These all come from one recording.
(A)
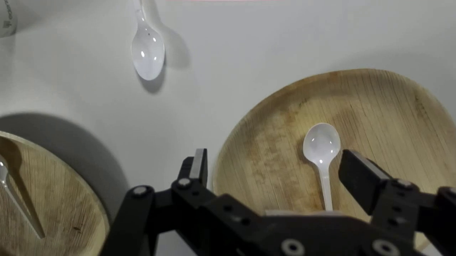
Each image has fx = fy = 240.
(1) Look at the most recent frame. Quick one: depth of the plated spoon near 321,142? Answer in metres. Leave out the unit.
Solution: 0.26
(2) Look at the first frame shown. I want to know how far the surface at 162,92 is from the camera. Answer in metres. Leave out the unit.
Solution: 0.27
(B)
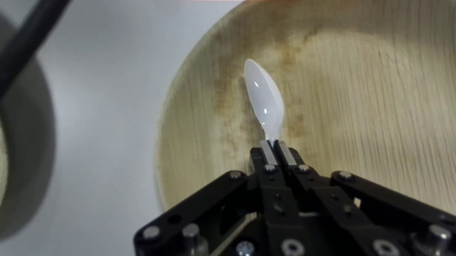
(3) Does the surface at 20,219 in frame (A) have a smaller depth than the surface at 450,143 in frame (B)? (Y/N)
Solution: N
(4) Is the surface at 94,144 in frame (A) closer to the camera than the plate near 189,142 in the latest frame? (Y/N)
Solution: N
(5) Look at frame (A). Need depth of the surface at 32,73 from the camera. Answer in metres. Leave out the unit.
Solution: 0.28
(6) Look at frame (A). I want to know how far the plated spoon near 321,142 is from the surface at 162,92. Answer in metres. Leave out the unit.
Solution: 0.18
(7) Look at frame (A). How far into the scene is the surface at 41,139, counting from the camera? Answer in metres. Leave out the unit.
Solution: 0.31
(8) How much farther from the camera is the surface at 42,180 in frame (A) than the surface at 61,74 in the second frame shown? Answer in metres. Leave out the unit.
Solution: 0.11
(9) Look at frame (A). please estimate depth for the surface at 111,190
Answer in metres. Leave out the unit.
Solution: 0.33
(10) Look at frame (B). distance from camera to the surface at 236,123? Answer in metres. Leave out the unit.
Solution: 0.19
